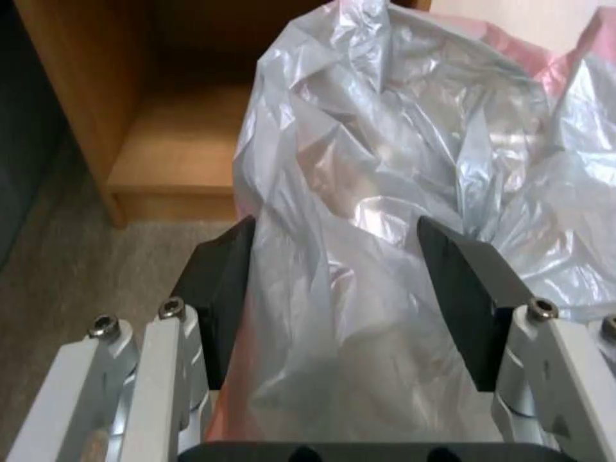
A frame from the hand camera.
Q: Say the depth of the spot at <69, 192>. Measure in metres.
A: 0.484 m
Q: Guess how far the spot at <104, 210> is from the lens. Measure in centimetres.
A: 47.7 cm
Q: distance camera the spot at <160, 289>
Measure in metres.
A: 0.426 m
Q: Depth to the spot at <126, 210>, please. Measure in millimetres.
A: 456 mm
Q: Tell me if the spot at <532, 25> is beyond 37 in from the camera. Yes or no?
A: no
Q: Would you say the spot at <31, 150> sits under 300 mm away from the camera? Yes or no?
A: no
